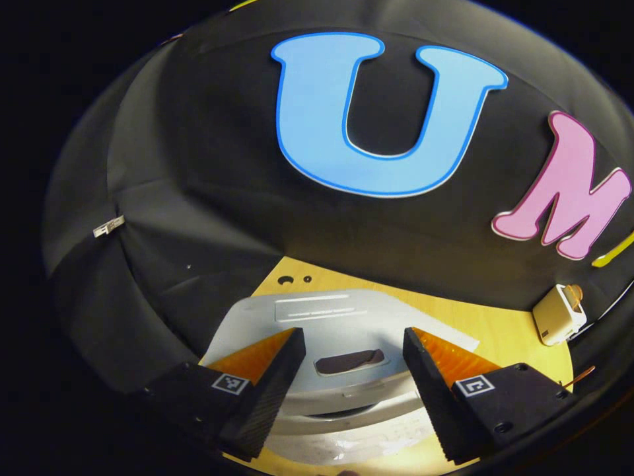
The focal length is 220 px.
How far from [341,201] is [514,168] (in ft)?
1.01

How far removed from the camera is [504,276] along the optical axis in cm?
36.5

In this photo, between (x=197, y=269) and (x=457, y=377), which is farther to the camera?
(x=197, y=269)

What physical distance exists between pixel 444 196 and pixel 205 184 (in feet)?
1.63

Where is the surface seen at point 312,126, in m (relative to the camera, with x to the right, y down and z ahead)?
(-0.015, -0.190, 0.280)

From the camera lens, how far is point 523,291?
1.234 ft

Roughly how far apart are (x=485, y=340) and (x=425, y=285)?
0.926ft

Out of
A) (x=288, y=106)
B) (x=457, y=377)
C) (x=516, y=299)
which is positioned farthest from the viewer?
(x=516, y=299)

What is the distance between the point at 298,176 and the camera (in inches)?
14.03

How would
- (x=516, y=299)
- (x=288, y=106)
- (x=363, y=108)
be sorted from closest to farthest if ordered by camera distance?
(x=363, y=108)
(x=288, y=106)
(x=516, y=299)

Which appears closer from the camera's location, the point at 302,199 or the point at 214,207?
the point at 302,199

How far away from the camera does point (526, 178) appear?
0.20 metres

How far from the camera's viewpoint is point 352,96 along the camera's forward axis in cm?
23.0

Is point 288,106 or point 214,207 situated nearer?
point 288,106

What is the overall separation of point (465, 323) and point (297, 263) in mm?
561

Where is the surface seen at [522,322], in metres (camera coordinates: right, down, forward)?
(0.703, 0.344, 0.416)

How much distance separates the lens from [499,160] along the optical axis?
20.8cm

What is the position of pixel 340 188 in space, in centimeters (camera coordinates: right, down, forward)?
(3.8, -9.6, 34.6)

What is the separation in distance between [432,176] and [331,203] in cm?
18.5

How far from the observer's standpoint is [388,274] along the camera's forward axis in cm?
50.9

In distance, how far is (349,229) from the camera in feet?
1.38

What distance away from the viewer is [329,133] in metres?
0.28

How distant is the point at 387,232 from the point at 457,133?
24.5cm
